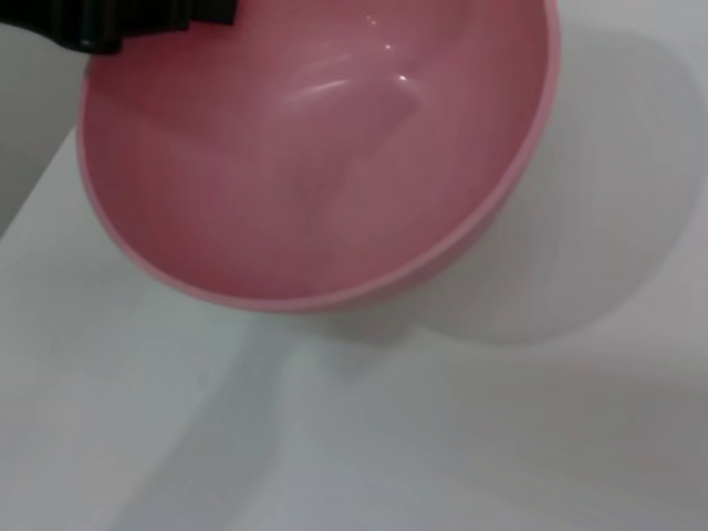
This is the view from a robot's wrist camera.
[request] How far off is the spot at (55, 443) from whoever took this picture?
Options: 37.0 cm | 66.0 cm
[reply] 37.0 cm
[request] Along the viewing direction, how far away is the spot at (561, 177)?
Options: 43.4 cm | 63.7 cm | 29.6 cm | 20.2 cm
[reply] 29.6 cm
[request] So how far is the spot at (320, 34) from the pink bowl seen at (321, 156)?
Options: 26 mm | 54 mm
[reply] 54 mm
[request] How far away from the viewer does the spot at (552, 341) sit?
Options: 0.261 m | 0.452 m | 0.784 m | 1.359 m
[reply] 0.261 m
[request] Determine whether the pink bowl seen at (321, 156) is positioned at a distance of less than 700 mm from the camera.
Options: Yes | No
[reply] Yes
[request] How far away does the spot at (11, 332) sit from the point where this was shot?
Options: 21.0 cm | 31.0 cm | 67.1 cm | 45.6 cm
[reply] 45.6 cm
